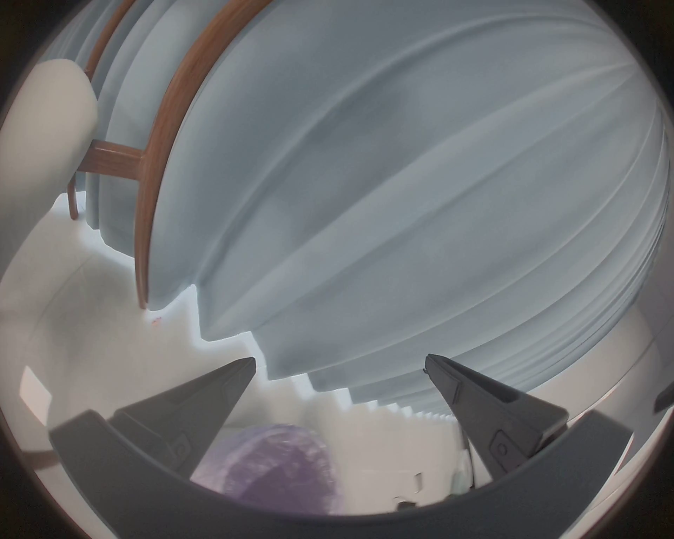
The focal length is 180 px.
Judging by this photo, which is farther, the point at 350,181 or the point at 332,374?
the point at 332,374

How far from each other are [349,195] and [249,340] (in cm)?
50.4

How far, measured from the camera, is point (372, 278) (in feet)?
0.885

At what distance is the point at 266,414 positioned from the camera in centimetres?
41.6

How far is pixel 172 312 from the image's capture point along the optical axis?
1.195ft

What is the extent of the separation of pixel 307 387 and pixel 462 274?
0.563 meters

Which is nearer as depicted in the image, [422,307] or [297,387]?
[422,307]

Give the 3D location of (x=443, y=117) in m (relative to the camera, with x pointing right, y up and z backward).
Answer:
(0.099, 0.142, -0.122)

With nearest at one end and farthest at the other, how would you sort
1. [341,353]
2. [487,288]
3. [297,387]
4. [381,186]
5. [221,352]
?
[381,186], [487,288], [341,353], [221,352], [297,387]

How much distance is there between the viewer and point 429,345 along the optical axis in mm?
339

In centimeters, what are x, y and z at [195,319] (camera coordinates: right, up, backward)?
(-38.0, -13.3, -40.5)

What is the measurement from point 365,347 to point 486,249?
24.4 centimetres

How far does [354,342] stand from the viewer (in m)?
0.311

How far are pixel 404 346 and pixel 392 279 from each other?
0.671ft

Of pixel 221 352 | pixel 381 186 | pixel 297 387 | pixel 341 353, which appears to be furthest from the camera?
pixel 297 387

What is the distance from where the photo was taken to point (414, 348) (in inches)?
14.08

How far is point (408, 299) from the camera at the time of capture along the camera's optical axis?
0.823 feet

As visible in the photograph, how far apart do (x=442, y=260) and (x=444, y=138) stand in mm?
152

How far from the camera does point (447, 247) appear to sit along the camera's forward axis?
220 mm

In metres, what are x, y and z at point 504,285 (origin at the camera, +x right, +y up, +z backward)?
(0.227, -0.021, -0.191)

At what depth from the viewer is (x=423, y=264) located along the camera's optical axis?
0.236 meters

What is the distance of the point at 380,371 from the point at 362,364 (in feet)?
0.167

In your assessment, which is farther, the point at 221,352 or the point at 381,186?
the point at 221,352
